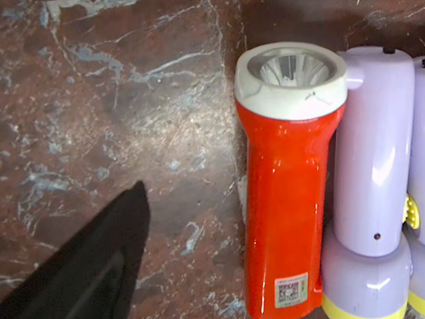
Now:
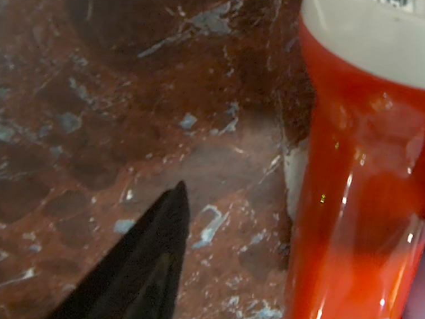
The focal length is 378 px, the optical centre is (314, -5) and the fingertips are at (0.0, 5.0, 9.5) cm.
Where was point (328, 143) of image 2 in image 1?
[255, 161]
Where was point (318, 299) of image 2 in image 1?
[261, 267]
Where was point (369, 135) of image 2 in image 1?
[273, 152]
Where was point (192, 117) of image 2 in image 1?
[176, 161]
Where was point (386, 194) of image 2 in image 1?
[289, 188]
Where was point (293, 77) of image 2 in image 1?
[237, 128]
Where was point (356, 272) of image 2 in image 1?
[280, 242]
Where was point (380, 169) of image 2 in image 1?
[283, 172]
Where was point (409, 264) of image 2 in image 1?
[313, 234]
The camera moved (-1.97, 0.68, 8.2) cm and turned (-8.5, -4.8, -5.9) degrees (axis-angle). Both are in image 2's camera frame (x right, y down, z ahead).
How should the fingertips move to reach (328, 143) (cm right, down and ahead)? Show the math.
In image 1: (255, 161)
Lens distortion: small
With the camera's turn undone = (255, 161) rotated by (8.5, 4.8, 5.9) degrees = (276, 92)
Parallax in x = 276 - 328 = -52 px
Pixels from centre = 276 - 314 = -38 px
Depth = (focal length * move right - pixels from centre * move ahead) / parallax = (378 * (-1.97) - (-38) * 8.2) / (-52) = (-744.66 - (-311.6)) / (-52) = -433.06 / (-52) = 8.3 cm
Right of the camera ≈ 0.3 cm
Down from the camera ≈ 3.1 cm
From the fingertips = (right, down, depth) - fingertips = (0.3, 3.1, 8.3) - (0.0, 5.0, 9.5) = (0.3, -1.9, -1.2) cm
Would the fingertips close on that exact spot? no
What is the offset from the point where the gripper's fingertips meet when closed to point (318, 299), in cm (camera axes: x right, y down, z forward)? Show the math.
In image 1: (261, 267)
Lens distortion: small
With the camera's turn undone = (261, 267) rotated by (8.5, 4.8, 5.9) degrees = (274, 183)
Parallax in y = 183 - 299 = -116 px
Pixels from centre = 183 - (-5) = 188 px
Depth = (focal length * move down - pixels from centre * move ahead) / parallax = (378 * 0.68 - 188 * 8.2) / (-116) = (257.04 - 1541.6) / (-116) = -1284.56 / (-116) = 11.1 cm
Right of the camera ≈ 0.1 cm
Down from the camera ≈ 8.4 cm
From the fingertips = (right, down, depth) - fingertips = (0.1, 8.4, 11.1) - (0.0, 5.0, 9.5) = (0.1, 3.4, 1.6) cm
Would the fingertips close on that exact spot? no
